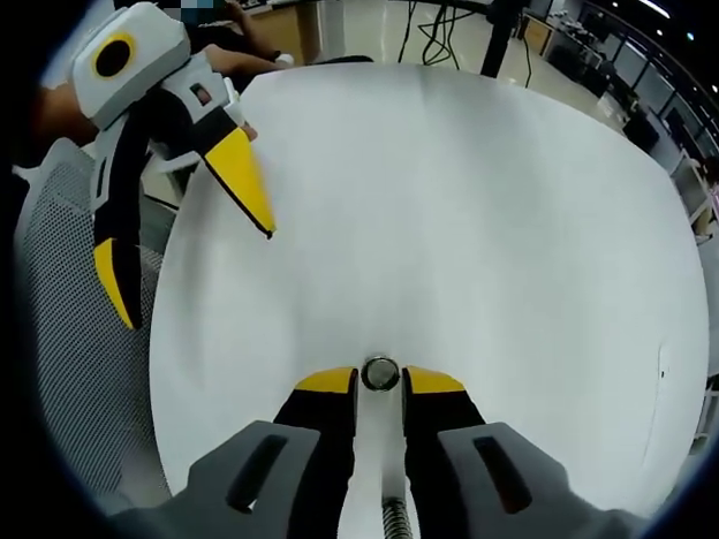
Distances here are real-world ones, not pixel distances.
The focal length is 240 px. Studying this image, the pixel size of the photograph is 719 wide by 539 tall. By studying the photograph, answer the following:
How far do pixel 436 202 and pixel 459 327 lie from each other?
0.319 ft

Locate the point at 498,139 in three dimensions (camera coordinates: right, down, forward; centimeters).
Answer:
(15.0, -14.1, 20.7)

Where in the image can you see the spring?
[380,373]

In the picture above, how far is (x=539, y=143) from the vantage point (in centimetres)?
20.9

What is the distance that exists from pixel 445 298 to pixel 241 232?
161 millimetres

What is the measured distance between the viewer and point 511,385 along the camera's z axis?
0.13m

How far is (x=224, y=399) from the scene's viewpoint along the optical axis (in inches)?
5.30

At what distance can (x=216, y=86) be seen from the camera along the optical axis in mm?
84

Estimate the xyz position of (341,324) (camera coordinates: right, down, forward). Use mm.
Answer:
(-11, 35, 151)

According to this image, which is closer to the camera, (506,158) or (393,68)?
(506,158)

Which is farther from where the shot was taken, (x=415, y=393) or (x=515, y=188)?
(x=515, y=188)

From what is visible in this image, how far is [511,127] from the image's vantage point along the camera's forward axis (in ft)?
0.71

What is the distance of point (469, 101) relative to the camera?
23.3 cm

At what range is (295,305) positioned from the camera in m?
0.16

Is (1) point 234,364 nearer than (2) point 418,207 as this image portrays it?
Yes

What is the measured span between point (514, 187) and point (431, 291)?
0.444ft

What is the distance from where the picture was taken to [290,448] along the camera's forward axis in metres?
0.05

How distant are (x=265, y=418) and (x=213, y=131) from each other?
16.6 centimetres
